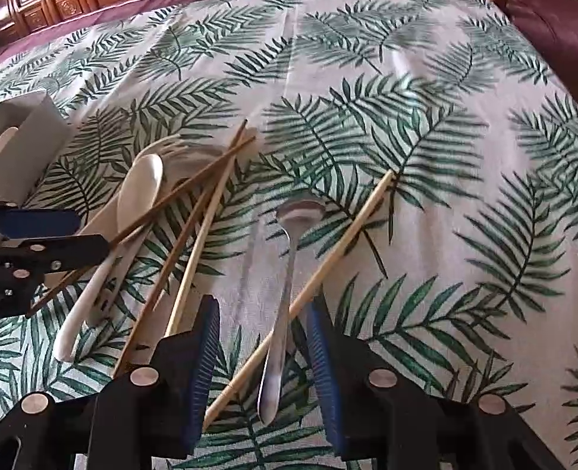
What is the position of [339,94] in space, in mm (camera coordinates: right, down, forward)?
(45, -120, 298)

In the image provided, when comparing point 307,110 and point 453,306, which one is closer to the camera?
point 453,306

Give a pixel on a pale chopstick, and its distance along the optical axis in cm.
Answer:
[338, 250], 20.7 cm

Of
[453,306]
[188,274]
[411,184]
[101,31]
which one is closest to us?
[453,306]

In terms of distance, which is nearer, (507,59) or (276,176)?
(276,176)

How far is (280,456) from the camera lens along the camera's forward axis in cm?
14.9

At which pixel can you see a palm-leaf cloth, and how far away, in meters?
(443, 149), 0.248 meters

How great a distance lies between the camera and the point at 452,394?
0.505 feet

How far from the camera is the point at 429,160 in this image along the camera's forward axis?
0.796 ft

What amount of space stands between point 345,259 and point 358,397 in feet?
0.433

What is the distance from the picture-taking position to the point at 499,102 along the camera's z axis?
0.275 m

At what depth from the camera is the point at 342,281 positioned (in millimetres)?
199

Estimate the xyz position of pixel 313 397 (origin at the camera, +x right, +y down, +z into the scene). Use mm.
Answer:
(12, 78, 164)

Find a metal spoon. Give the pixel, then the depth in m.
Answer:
[285, 288], 0.201 m

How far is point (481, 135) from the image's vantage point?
252 mm

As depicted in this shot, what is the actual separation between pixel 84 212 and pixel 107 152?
2.85 inches

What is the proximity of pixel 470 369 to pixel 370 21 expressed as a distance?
0.401 metres

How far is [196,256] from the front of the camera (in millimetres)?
215

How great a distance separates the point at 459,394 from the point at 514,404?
3.2cm

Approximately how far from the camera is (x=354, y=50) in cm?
34.3
